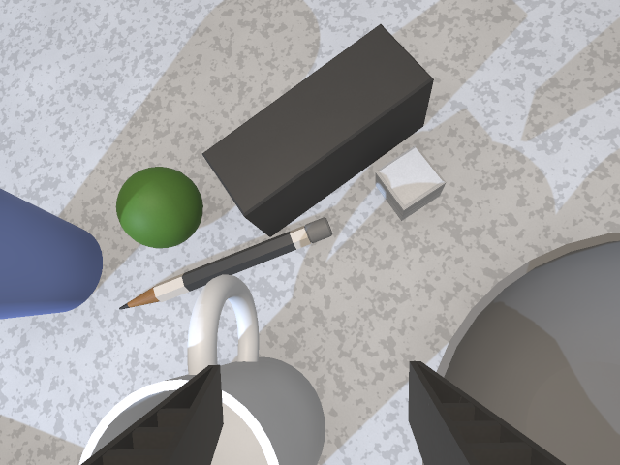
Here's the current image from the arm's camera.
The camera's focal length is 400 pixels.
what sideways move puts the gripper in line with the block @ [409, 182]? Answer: 1.8 inches right
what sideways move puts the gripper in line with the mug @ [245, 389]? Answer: 0.9 inches left
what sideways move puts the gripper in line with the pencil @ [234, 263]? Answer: 1.6 inches left
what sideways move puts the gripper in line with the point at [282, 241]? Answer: 0.6 inches left
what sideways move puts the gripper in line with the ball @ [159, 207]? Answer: 2.9 inches left
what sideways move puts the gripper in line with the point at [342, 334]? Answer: 0.6 inches right
